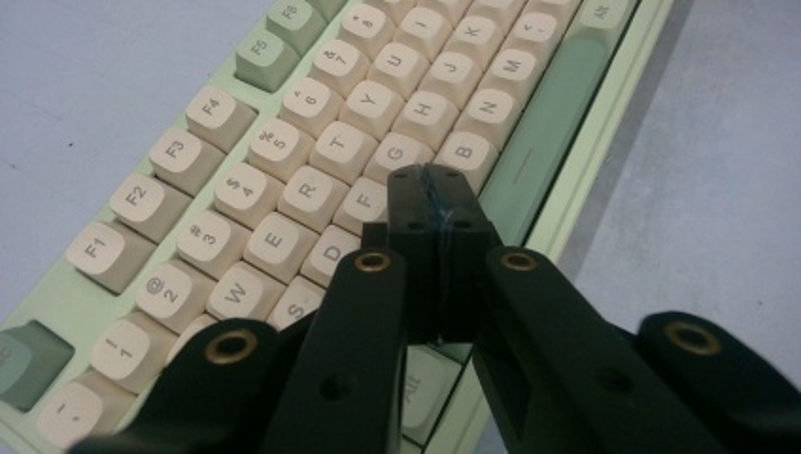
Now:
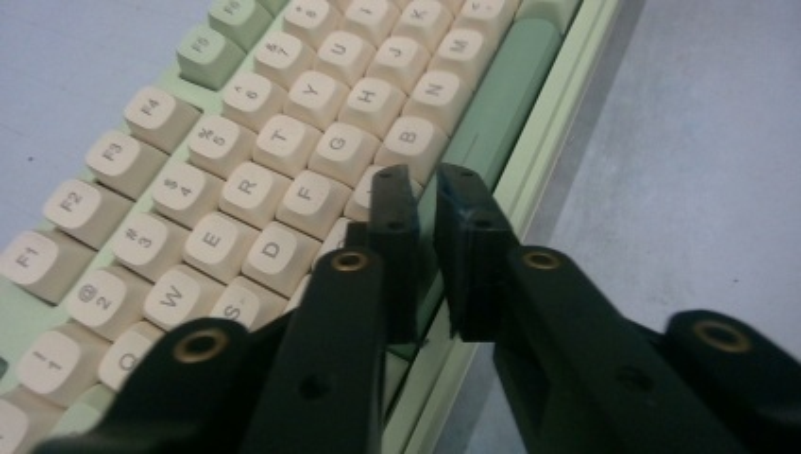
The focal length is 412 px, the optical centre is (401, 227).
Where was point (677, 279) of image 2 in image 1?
[705, 298]
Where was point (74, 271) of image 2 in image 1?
[137, 263]
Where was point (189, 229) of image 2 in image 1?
[250, 229]
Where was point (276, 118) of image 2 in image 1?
[334, 124]
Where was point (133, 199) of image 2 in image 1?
[191, 195]
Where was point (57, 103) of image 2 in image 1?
[96, 89]
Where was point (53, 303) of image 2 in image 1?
[117, 292]
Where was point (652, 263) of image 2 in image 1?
[682, 283]
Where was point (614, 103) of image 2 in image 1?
[650, 127]
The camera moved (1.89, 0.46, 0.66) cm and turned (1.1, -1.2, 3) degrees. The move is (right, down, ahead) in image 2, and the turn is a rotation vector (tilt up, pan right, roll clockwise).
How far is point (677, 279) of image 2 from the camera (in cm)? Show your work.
In image 1: (705, 298)
Lens distortion: small
Without the rotation = (705, 298) rotated by (-1.1, 1.2, -3) degrees = (723, 291)
Shift in x = 723 - 677 = 46 px
Pixels from centre = 723 - 401 = 322 px
Depth = (focal length × move right - pixels from centre × move ahead) / shift = (412 × 1.89 - 322 × 0.66) / 46 = (778.68 - 212.52) / 46 = 566.16 / 46 = 12.3 cm
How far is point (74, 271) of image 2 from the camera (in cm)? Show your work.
In image 1: (137, 263)
Lens distortion: small
Without the rotation = (137, 263) rotated by (-1.1, 1.2, -3) degrees = (151, 284)
Shift in x = 151 - 74 = 77 px
Pixels from centre = 151 - 401 = -250 px
Depth = (focal length × move right - pixels from centre × move ahead) / shift = (412 × 1.89 - (-250) × 0.66) / 77 = (778.68 - (-165)) / 77 = 943.68 / 77 = 12.3 cm
